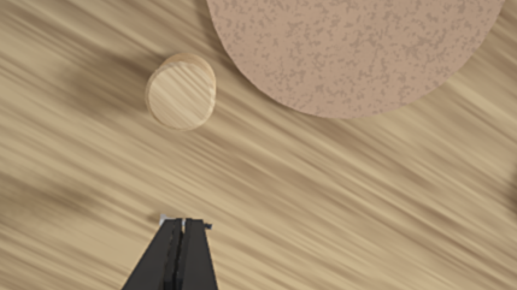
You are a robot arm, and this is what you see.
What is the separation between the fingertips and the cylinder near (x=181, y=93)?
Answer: 46 millimetres
